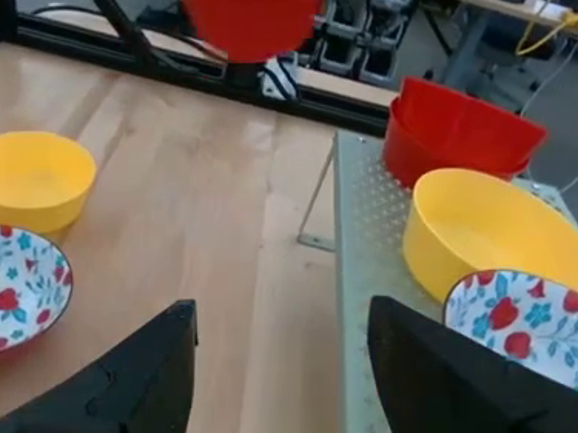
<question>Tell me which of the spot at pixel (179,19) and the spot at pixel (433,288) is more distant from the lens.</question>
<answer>spot at pixel (179,19)</answer>
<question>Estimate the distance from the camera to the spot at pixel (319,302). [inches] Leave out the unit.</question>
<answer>19.5</answer>
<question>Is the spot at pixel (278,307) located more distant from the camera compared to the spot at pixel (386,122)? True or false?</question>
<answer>false</answer>
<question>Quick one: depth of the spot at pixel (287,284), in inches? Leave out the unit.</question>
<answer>19.7</answer>
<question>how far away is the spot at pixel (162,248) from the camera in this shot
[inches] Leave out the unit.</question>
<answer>19.1</answer>
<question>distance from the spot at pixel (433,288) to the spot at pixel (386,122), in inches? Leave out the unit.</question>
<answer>20.0</answer>
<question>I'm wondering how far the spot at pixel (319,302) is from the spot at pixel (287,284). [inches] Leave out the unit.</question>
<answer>1.4</answer>
